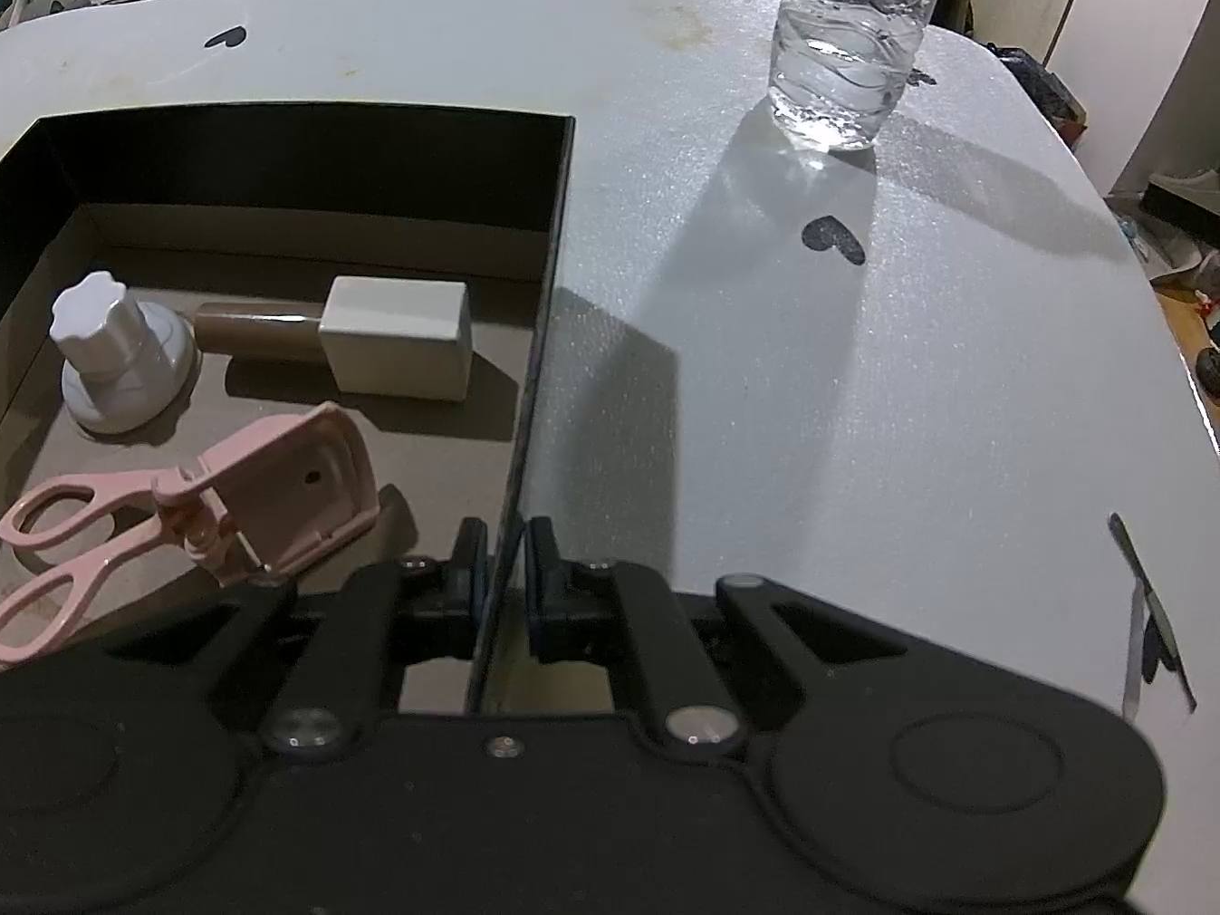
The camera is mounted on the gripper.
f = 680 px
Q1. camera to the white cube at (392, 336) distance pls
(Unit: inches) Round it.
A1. around 7 inches

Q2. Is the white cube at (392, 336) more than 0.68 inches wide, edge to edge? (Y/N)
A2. Y

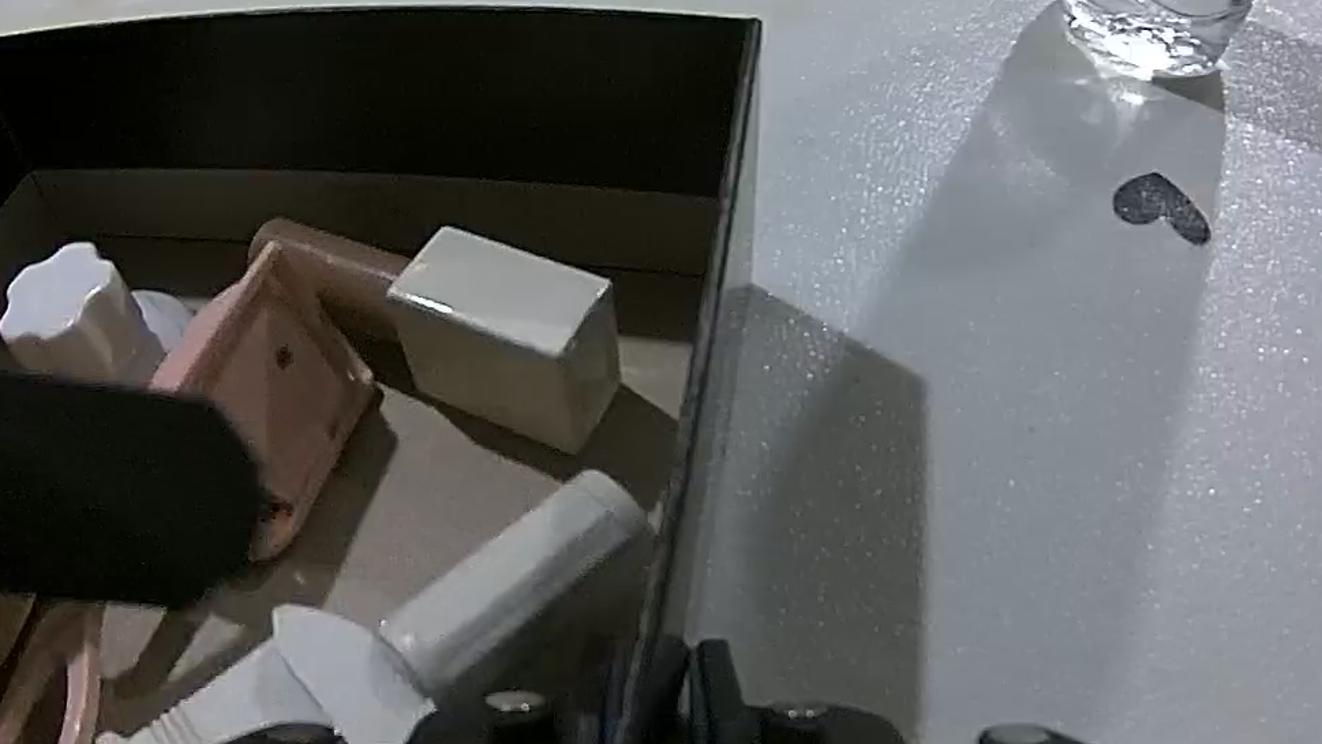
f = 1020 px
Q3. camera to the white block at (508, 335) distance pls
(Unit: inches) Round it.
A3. around 7 inches

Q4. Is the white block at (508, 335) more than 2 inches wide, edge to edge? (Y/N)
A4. N

